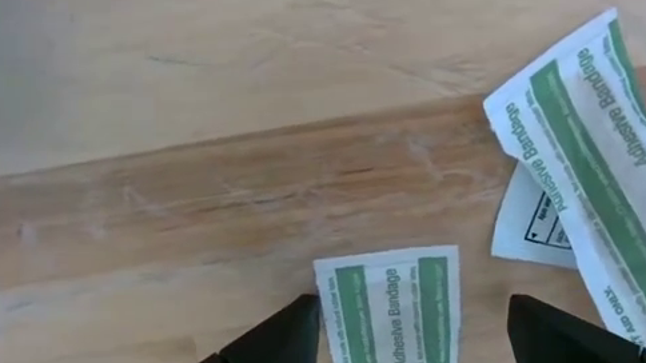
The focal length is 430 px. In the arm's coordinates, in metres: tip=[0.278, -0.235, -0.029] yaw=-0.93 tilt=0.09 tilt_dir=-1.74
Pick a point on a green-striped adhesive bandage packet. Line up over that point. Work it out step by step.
Green-striped adhesive bandage packet: at (389, 291)
Going straight down, the gripper lands at: (410, 310)
Offset right in the picture ≈ -0.007 m
Offset up in the picture ≈ 0.013 m
Picture right, in the arm's axes = (cos(yaw), sin(yaw)) = (cos(-0.93), sin(-0.93)) = (0.598, -0.802)
Picture up, in the arm's axes = (-sin(yaw), cos(yaw)) = (0.802, 0.598)
Move = offset right * picture right + offset up * picture up = -0.007 * (0.598, -0.802) + 0.013 * (0.802, 0.598) = (0.006, 0.013) m
Target = tip + move = (0.278, -0.235) + (0.006, 0.013) = (0.284, -0.222) m
Length of the move = sqrt(0.006^2 + 0.013^2) = 0.014 m
Already lined up (within 0.02 m)? 0.014 < 0.02, so yes
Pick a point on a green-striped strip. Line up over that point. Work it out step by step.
Green-striped strip: at (350, 275)
Going straight down, the gripper lands at: (410, 310)
Offset right in the picture ≈ -0.015 m
Offset up in the picture ≈ 0.016 m
Picture right, in the arm's axes = (cos(yaw), sin(yaw)) = (cos(-0.93), sin(-0.93)) = (0.598, -0.802)
Picture up, in the arm's axes = (-sin(yaw), cos(yaw)) = (0.802, 0.598)
Move = offset right * picture right + offset up * picture up = -0.015 * (0.598, -0.802) + 0.016 * (0.802, 0.598) = (0.004, 0.022) m
Target = tip + move = (0.278, -0.235) + (0.004, 0.022) = (0.282, -0.213) m
Length of the move = sqrt(0.004^2 + 0.022^2) = 0.022 m
Already lined up (within 0.02 m)? 0.022 >= 0.02, so no
